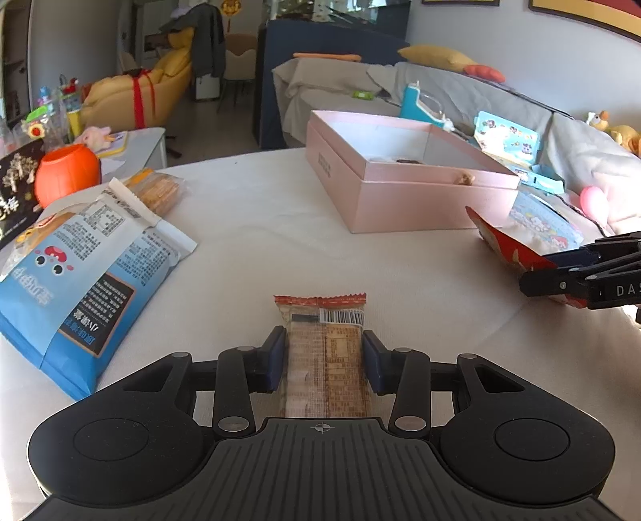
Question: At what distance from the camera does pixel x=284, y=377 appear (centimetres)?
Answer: 13

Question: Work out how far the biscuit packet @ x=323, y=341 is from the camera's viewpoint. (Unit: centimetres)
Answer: 14

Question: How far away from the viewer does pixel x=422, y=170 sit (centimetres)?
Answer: 23

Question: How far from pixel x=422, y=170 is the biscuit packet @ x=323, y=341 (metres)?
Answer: 0.17

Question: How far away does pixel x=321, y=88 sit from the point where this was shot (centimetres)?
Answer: 145

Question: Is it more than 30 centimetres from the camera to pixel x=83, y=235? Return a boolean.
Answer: False

